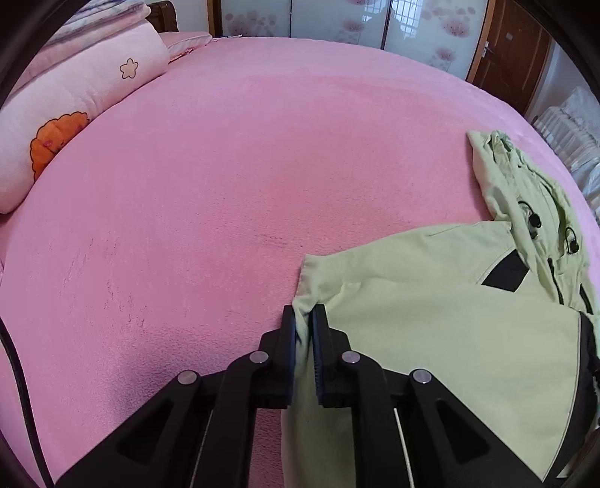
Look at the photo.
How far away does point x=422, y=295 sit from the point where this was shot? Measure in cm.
approximately 11.8 cm
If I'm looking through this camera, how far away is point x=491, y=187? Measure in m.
approximately 0.166 m
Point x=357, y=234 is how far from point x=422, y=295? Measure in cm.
approximately 5.9 cm
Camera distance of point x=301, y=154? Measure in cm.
approximately 19.4 cm
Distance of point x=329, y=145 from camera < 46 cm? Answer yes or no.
yes
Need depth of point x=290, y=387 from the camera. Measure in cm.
approximately 6.8 cm
